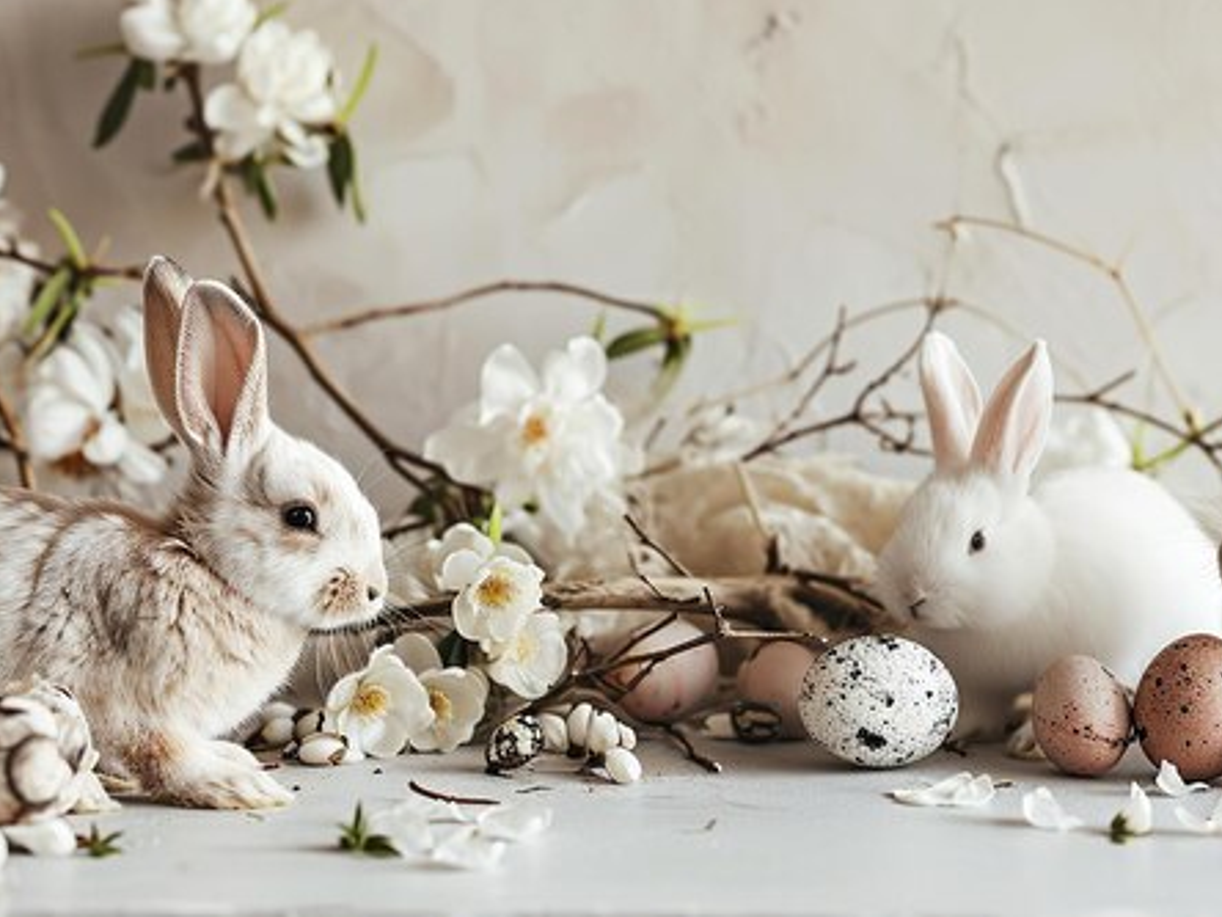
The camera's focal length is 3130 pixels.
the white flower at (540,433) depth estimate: 118.3 centimetres
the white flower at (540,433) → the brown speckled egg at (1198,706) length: 27.3 centimetres
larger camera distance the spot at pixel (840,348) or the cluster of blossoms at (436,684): the spot at pixel (840,348)
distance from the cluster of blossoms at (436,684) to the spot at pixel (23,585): 16.3 centimetres
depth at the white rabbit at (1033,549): 114.7 centimetres
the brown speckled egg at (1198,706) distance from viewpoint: 105.9 centimetres
